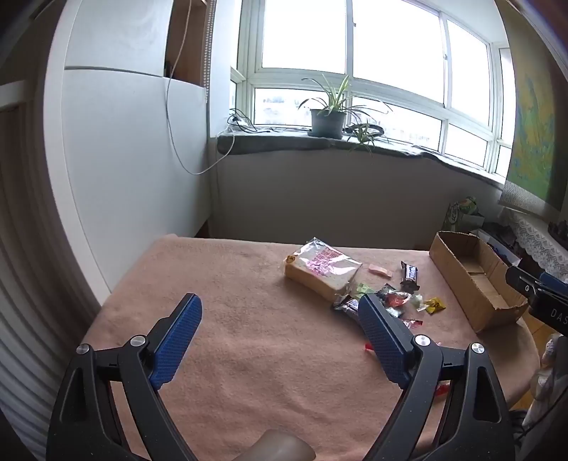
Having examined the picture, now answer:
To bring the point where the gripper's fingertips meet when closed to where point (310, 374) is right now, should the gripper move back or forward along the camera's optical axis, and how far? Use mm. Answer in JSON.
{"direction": "forward", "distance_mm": 84}

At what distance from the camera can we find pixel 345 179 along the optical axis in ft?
2.624

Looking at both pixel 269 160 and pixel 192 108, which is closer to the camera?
pixel 192 108

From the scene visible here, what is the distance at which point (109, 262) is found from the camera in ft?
1.003

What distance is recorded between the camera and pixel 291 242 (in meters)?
0.944

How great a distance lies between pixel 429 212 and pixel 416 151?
292 millimetres

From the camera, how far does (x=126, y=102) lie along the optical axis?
282 mm

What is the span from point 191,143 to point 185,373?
642 millimetres

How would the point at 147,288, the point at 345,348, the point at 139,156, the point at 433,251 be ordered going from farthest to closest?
the point at 433,251 → the point at 139,156 → the point at 147,288 → the point at 345,348

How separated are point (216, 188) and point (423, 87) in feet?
5.735

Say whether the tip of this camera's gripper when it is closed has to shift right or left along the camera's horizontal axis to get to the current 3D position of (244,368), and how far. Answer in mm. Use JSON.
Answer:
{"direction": "left", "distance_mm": 41}

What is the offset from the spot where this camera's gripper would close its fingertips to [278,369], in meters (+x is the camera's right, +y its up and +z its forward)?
(-0.002, -0.120, 0.090)

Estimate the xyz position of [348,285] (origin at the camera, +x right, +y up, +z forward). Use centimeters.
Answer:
(10.6, -7.7, 32.0)

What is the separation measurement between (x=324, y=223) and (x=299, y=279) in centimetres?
57.9

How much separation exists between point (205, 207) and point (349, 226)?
0.596m

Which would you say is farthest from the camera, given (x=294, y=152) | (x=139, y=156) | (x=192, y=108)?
(x=294, y=152)

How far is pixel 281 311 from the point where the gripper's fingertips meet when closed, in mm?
189

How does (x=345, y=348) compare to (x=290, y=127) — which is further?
(x=290, y=127)

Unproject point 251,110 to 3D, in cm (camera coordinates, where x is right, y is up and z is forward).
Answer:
(-19.5, 87.5, 132.8)

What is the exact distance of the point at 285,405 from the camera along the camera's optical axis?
179mm

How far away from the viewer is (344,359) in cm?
23.2

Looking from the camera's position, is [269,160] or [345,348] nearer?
[345,348]

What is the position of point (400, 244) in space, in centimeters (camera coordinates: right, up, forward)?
(58.4, -4.0, 93.8)

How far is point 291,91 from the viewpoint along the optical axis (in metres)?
1.286

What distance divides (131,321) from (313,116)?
0.868 m

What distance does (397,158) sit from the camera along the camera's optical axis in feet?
2.428

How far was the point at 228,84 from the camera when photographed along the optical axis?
83.4 centimetres
